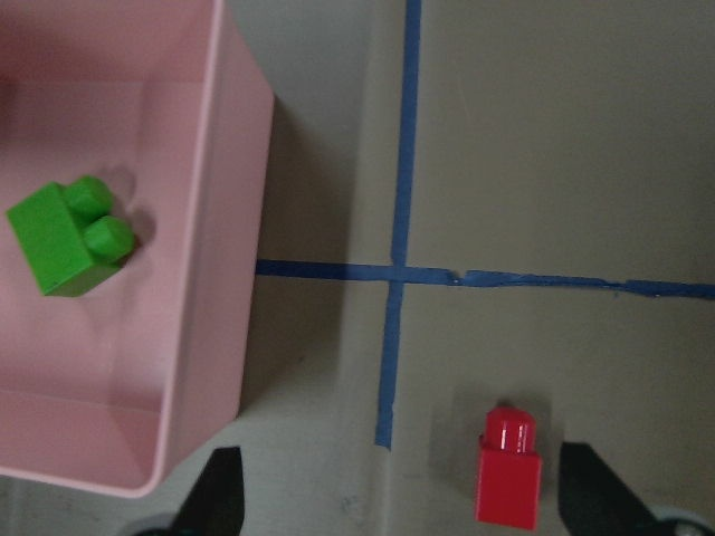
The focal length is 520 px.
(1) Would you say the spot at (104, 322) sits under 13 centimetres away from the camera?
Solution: nope
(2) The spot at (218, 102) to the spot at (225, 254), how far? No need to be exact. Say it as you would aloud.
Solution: six centimetres
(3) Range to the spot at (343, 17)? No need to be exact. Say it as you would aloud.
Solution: twenty-nine centimetres
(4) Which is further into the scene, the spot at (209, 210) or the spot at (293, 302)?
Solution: the spot at (293, 302)
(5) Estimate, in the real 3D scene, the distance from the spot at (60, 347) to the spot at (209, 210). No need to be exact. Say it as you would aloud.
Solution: sixteen centimetres
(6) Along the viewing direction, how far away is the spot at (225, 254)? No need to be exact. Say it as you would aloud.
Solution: twenty-three centimetres
